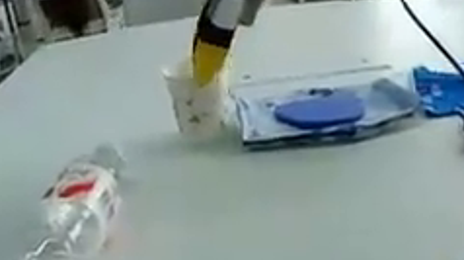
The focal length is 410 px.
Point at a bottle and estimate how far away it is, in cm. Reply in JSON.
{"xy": [82, 198], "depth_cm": 29.7}
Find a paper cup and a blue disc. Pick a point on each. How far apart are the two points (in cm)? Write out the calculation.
Paper cup: at (199, 108), depth ≈ 42.2 cm
Blue disc: at (330, 108), depth ≈ 46.4 cm
Gap across the image ≈ 15.3 cm
Depth gap = 46.4 - 42.2 = 4.2 cm
Distance = √(gap across the image² + depth gap²) = √(15.3² + 4.2²) = 15.9 cm
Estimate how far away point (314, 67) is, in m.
0.623
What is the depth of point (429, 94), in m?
0.463
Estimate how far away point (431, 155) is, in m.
0.366
